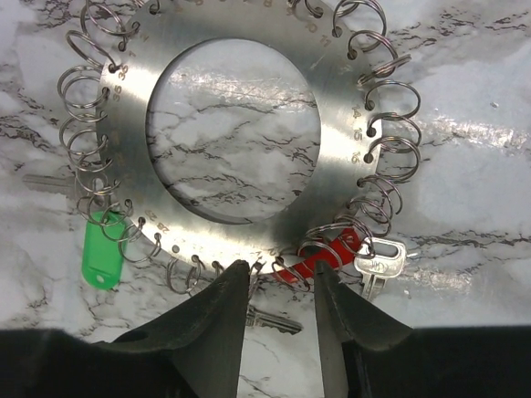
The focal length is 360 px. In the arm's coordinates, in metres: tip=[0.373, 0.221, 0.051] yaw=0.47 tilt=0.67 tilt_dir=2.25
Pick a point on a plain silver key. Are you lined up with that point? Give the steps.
Plain silver key: pixel (380, 260)
Going straight down, the gripper lands at: (291, 248)
Error right in the image ~ 0.044 m
Error up in the image ~ -0.006 m
Image right, in the arm's axes = (cos(yaw), sin(yaw)) = (cos(0.47), sin(0.47)) = (0.892, 0.453)
Image up, in the arm's axes = (-sin(yaw), cos(yaw)) = (-0.453, 0.892)
Move = error right * image right + error up * image up = 0.044 * (0.892, 0.453) + (-0.006) * (-0.453, 0.892) = (0.042, 0.015) m
New position = tip + move = (0.373, 0.221) + (0.042, 0.015) = (0.415, 0.236) m
Distance to move = sqrt(0.042**2 + 0.015**2) = 0.045 m
Lined up (within 0.02 m)? 0.045 >= 0.02, so no
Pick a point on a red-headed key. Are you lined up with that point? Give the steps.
Red-headed key: pixel (319, 250)
Going straight down, the gripper lands at: (291, 248)
Error right in the image ~ 0.015 m
Error up in the image ~ 0.000 m
Image right, in the arm's axes = (cos(yaw), sin(yaw)) = (cos(0.47), sin(0.47)) = (0.892, 0.453)
Image up, in the arm's axes = (-sin(yaw), cos(yaw)) = (-0.453, 0.892)
Move = error right * image right + error up * image up = 0.015 * (0.892, 0.453) + 0.000 * (-0.453, 0.892) = (0.013, 0.007) m
New position = tip + move = (0.373, 0.221) + (0.013, 0.007) = (0.386, 0.228) m
Distance to move = sqrt(0.013**2 + 0.007**2) = 0.015 m
Lined up (within 0.02 m)? 0.015 < 0.02, so yes
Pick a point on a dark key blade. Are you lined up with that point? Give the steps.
Dark key blade: pixel (274, 320)
Going straight down, the gripper lands at: (291, 248)
Error right in the image ~ -0.011 m
Error up in the image ~ -0.044 m
Image right, in the arm's axes = (cos(yaw), sin(yaw)) = (cos(0.47), sin(0.47)) = (0.892, 0.453)
Image up, in the arm's axes = (-sin(yaw), cos(yaw)) = (-0.453, 0.892)
Move = error right * image right + error up * image up = -0.011 * (0.892, 0.453) + (-0.044) * (-0.453, 0.892) = (0.010, -0.044) m
New position = tip + move = (0.373, 0.221) + (0.010, -0.044) = (0.383, 0.177) m
Distance to move = sqrt(0.010**2 + (-0.044)**2) = 0.045 m
Lined up (within 0.02 m)? 0.045 >= 0.02, so no
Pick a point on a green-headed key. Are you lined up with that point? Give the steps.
Green-headed key: pixel (100, 256)
Going straight down, the gripper lands at: (291, 248)
Error right in the image ~ -0.109 m
Error up in the image ~ -0.009 m
Image right, in the arm's axes = (cos(yaw), sin(yaw)) = (cos(0.47), sin(0.47)) = (0.892, 0.453)
Image up, in the arm's axes = (-sin(yaw), cos(yaw)) = (-0.453, 0.892)
Move = error right * image right + error up * image up = -0.109 * (0.892, 0.453) + (-0.009) * (-0.453, 0.892) = (-0.093, -0.057) m
New position = tip + move = (0.373, 0.221) + (-0.093, -0.057) = (0.280, 0.164) m
Distance to move = sqrt((-0.093)**2 + (-0.057)**2) = 0.109 m
Lined up (within 0.02 m)? 0.109 >= 0.02, so no
